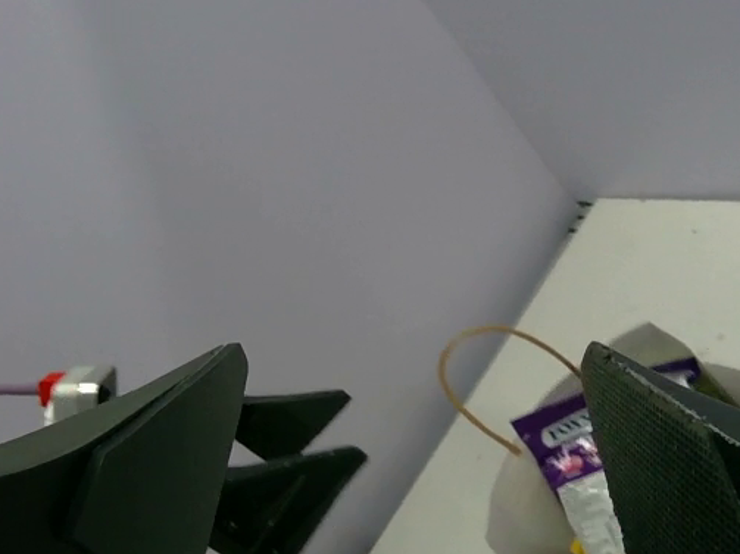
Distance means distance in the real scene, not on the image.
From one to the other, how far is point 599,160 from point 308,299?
1.595 feet

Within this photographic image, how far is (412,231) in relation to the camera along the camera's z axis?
85.0 centimetres

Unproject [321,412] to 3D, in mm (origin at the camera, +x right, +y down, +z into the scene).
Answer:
(-35, 100, 430)

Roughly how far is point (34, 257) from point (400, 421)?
526 mm

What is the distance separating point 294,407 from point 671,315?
1.704 ft

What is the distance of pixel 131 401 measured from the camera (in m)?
0.106

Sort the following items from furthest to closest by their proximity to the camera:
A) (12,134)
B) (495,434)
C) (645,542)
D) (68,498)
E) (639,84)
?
(495,434) > (639,84) > (12,134) > (645,542) > (68,498)

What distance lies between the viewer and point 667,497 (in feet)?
0.311

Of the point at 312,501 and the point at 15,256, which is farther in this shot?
the point at 15,256

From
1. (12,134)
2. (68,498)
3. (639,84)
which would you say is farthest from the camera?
(639,84)

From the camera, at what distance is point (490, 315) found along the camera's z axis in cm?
93.7

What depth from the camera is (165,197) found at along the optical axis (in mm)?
689

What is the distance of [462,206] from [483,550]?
1.587 ft

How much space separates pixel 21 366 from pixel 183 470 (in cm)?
62.8

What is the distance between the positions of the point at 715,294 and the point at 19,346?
797mm

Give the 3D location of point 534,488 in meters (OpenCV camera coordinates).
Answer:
(0.118, 0.152, 0.405)

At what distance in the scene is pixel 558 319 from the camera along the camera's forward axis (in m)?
0.842

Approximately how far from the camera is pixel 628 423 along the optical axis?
0.112 meters

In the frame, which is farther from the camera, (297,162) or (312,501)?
(297,162)

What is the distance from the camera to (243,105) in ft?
2.355

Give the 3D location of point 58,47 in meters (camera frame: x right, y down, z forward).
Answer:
(-0.324, -0.239, 0.623)

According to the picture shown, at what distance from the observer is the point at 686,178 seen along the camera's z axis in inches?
30.35

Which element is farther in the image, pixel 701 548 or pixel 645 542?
pixel 645 542
